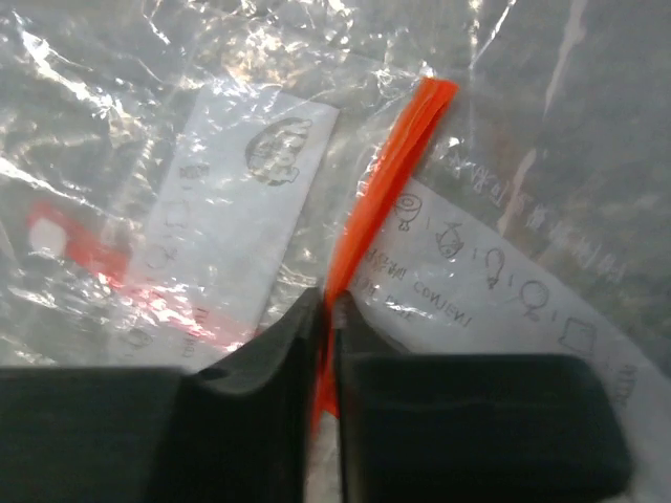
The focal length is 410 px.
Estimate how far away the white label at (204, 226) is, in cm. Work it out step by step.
Actual size ≈ 5.4 cm
Opposite edges: (154, 208), (282, 256)
Size in the image = √((282 − 154)² + (256 − 208)²) = 137 px
Distance from the camera = focal length × actual size ÷ size in the image = 410 × 5.4 ÷ 137 = 16.2 cm
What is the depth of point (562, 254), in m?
0.141
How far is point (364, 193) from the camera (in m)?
0.147
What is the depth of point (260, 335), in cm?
9.9
